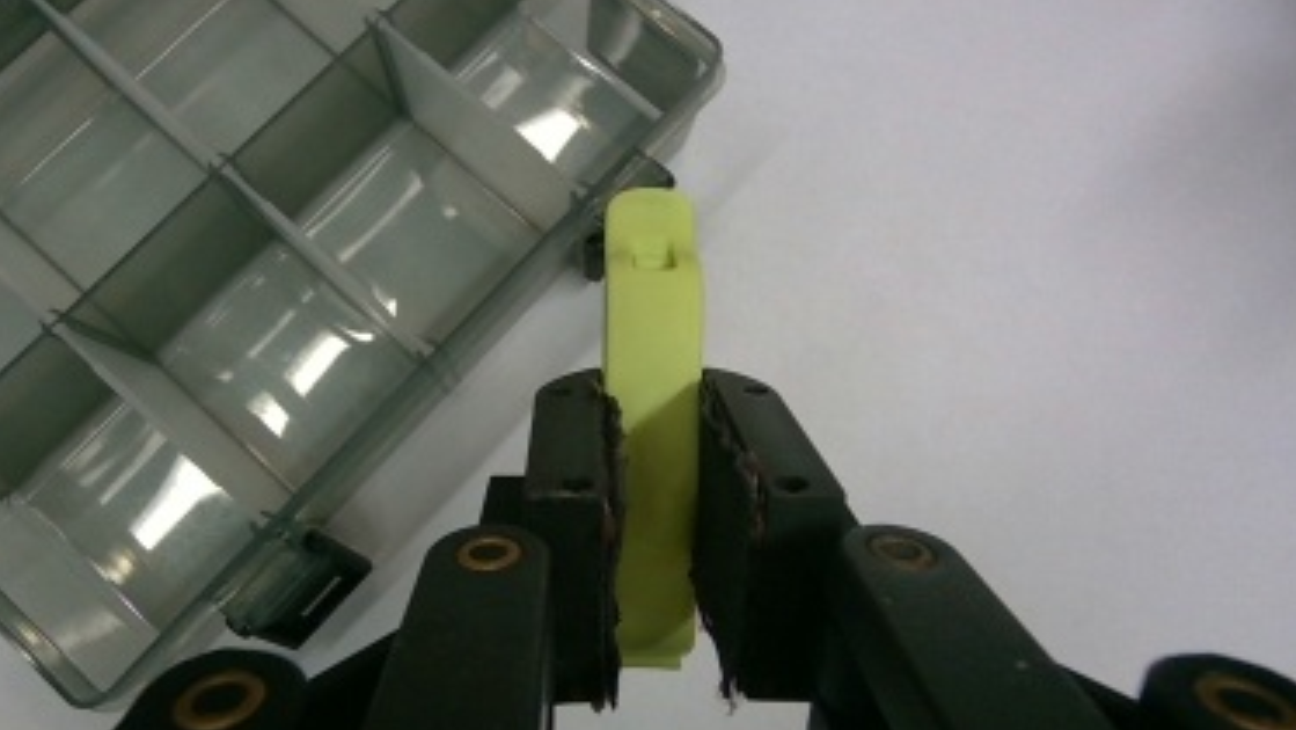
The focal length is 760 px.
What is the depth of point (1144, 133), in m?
0.221
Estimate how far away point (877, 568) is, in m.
0.068
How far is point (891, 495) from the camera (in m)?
0.202
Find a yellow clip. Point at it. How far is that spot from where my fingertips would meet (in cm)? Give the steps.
Where the fingertips would meet: at (644, 460), depth ≈ 11.4 cm
Yellow clip: at (654, 276), depth ≈ 8.6 cm
Ahead = object depth - fingertip depth = 8.6 - 11.4 = -2.8 cm
Right of the fingertips ≈ -0.1 cm
Down from the fingertips ≈ -2.3 cm
Distance = √(ahead² + right² + down²) = √((-2.8)² + (-0.1)² + (-2.3)²) = 3.6 cm
